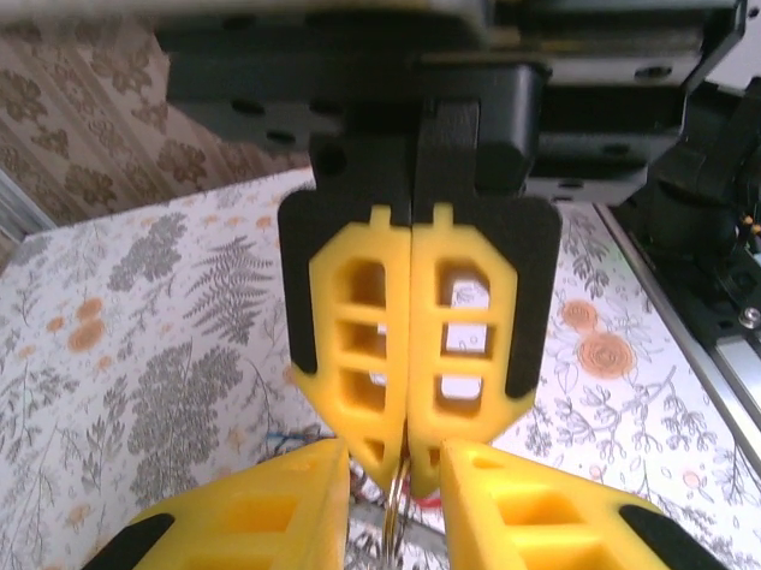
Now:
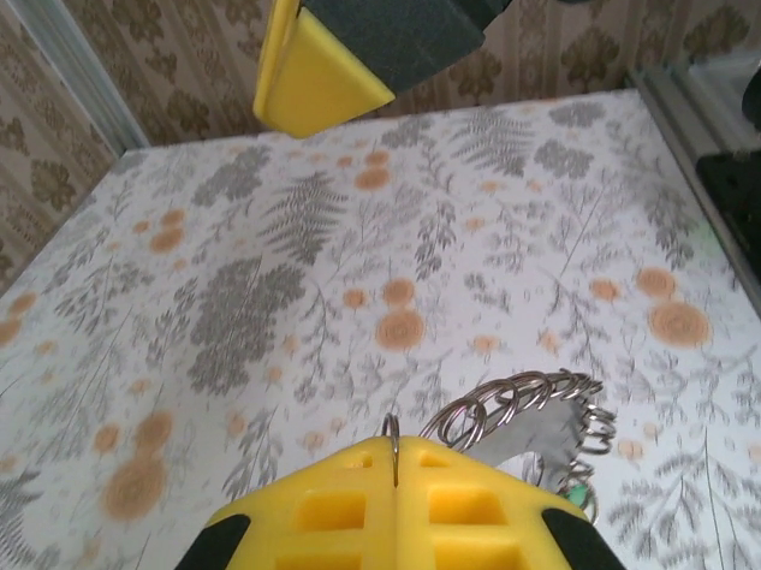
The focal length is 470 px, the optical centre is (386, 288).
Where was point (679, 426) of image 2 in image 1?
[620, 462]
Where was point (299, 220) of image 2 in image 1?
[226, 294]
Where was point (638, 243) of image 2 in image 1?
[558, 275]
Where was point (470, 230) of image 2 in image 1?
hidden
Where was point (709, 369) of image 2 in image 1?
[638, 398]
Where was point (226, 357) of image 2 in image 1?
[170, 463]
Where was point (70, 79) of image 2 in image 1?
out of view
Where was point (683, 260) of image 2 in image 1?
[600, 287]
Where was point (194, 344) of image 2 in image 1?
[133, 453]
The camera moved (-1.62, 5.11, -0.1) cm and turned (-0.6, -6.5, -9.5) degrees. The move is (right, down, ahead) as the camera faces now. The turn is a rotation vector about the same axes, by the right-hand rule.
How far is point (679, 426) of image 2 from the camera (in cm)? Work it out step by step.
Same point in image 1: (620, 462)
Lens distortion: small
With the camera's turn undone = (620, 462) rotated by (0.6, 6.5, 9.5) degrees = (655, 510)
Disparity in y = 510 - 426 = 84 px
Pixels from centre = 510 - 288 = 222 px
Depth = (focal length * move down - pixels from centre * move ahead) / disparity = (470 * 5.11 - 222 * (-0.1)) / 84 = (2401.7 - (-22.2)) / 84 = 2423.9 / 84 = 28.9 cm
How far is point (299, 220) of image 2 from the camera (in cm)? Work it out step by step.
Same point in image 1: (226, 294)
Lens distortion: small
With the camera's turn undone = (226, 294) rotated by (0.6, 6.5, 9.5) degrees = (285, 268)
Disparity in y = 268 - 220 = 48 px
Pixels from centre = 268 - 288 = -20 px
Depth = (focal length * move down - pixels from centre * move ahead) / disparity = (470 * 5.11 - (-20) * (-0.1)) / 48 = (2401.7 - 2) / 48 = 2399.7 / 48 = 50.0 cm
